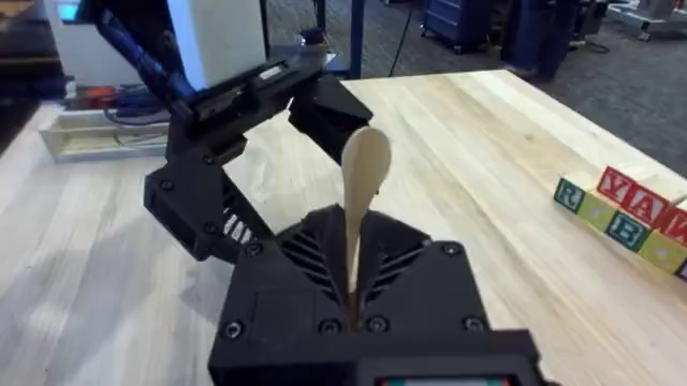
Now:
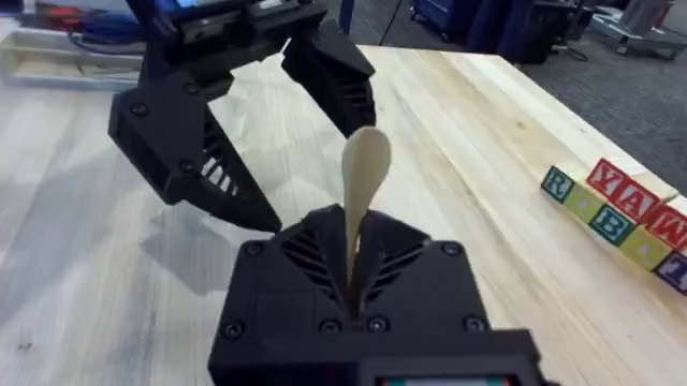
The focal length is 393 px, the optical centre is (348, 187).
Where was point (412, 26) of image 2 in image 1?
[424, 43]
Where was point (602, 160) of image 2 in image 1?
[609, 168]
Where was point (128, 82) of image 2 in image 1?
[159, 146]
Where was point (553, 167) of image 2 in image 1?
[562, 179]
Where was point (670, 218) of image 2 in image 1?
[682, 220]
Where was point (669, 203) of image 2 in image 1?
[679, 205]
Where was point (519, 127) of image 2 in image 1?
[528, 140]
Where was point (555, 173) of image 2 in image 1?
[565, 184]
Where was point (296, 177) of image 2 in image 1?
hidden
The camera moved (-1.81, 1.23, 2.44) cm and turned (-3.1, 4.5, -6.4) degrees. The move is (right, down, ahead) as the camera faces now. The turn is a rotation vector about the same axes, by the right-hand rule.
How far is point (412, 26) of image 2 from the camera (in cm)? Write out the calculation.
Same point in image 1: (424, 43)
Lens distortion: small
With the camera's turn undone = (424, 43) rotated by (3.1, -4.5, 6.4) degrees = (410, 28)
Disparity in x = 410 - 412 = -2 px, too small to triangulate
Depth by eye ≈ 369.9 cm
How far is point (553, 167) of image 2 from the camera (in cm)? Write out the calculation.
Same point in image 1: (562, 179)
Lens distortion: small
With the camera's turn undone = (562, 179) rotated by (3.1, -4.5, 6.4) degrees = (525, 180)
Disparity in x = 525 - 553 = -28 px
Pixels from centre = 525 - 348 = 177 px
Depth = (focal length · move right - pixels from centre · move ahead) / disparity = (393 · (-1.81) - 177 · 2.44) / (-28) = (-711.33 - 431.88) / (-28) = -1143.21 / (-28) = 40.8 cm
